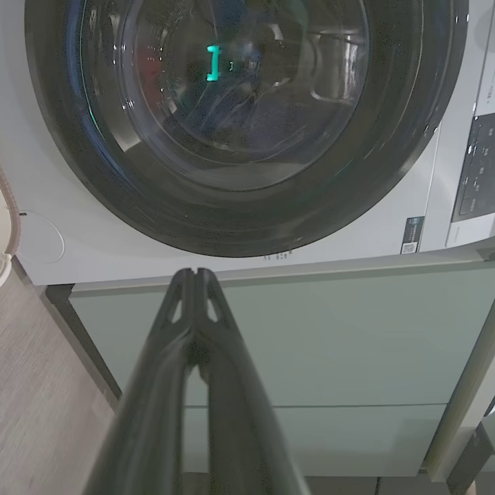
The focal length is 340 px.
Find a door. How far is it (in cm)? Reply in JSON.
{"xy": [112, 203], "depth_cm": 48.3}
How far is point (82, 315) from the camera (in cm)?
70.5
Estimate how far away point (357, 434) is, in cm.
84.6
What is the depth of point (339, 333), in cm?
63.3
